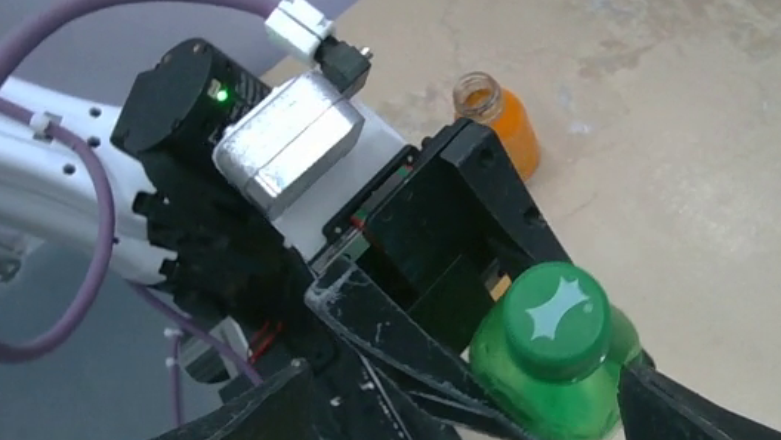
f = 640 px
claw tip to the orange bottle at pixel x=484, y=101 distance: 0.386 metres
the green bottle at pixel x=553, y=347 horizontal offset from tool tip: 0.023 metres to the right
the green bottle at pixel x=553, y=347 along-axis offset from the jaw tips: 0.019 metres
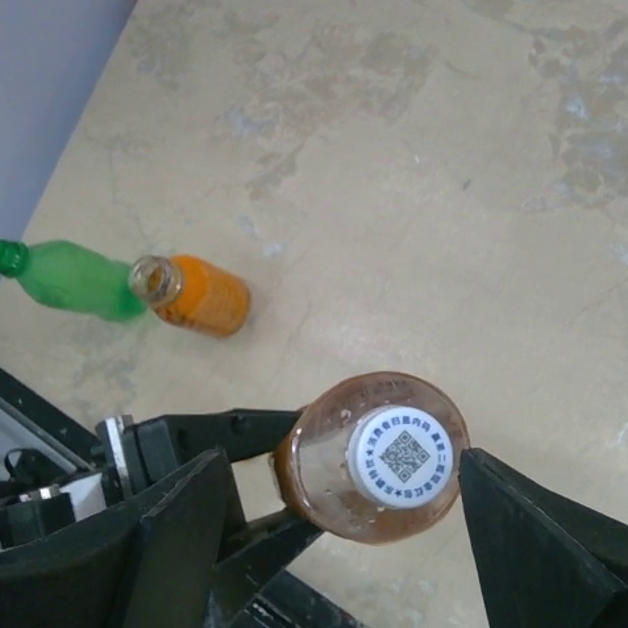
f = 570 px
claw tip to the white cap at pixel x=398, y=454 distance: 0.027 metres
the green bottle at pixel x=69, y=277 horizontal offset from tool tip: 0.242 metres to the left
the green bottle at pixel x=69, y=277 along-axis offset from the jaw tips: 0.316 metres
